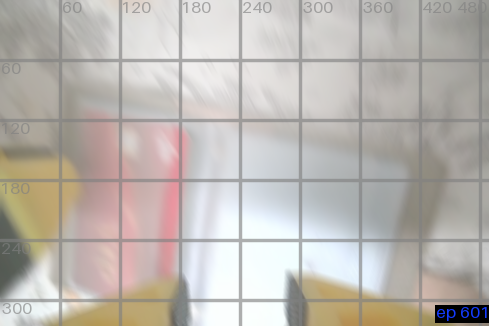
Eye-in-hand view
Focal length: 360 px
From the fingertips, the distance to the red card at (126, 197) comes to 7.7 cm.
